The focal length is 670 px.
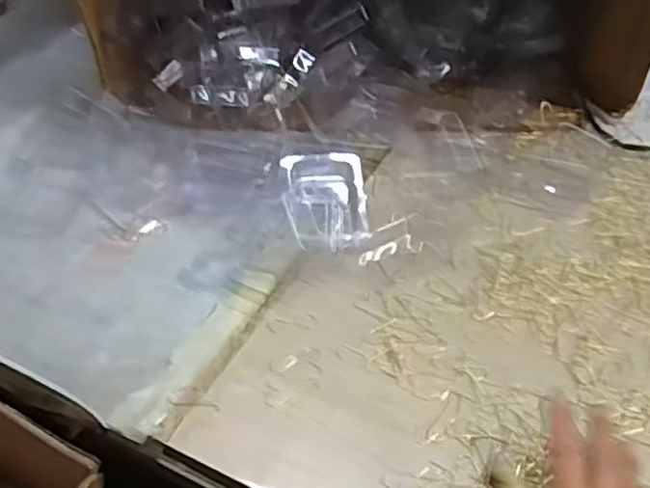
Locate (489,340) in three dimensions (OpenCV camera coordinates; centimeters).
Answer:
(13.0, 7.7, 52.9)

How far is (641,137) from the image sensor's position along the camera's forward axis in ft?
2.426

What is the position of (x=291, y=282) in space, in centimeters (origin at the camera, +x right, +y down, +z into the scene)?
(-2.9, 3.3, 57.7)

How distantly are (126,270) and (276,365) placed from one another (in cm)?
16.7

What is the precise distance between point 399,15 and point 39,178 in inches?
16.56

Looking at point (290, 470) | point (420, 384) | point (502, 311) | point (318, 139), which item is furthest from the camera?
point (318, 139)

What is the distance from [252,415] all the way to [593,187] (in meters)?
0.412

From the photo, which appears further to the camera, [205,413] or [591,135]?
[591,135]

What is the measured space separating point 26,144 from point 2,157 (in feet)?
0.093

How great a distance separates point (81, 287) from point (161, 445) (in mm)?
173

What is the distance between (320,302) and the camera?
0.560 metres

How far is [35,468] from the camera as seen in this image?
0.693 m

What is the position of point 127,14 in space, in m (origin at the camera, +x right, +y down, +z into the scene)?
(-0.209, -0.243, 0.710)

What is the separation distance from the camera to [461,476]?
0.443 meters

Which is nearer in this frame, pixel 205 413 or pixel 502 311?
pixel 205 413

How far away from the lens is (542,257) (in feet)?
1.963

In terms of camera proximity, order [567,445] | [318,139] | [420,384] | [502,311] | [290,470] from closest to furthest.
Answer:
1. [567,445]
2. [290,470]
3. [420,384]
4. [502,311]
5. [318,139]

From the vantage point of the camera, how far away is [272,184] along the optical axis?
24.82 inches

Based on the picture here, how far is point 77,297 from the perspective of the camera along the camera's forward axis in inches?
22.20

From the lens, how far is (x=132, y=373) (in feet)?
1.652

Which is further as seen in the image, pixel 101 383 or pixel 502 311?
pixel 502 311

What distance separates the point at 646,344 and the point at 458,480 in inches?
7.85

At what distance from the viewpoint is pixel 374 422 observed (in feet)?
1.564
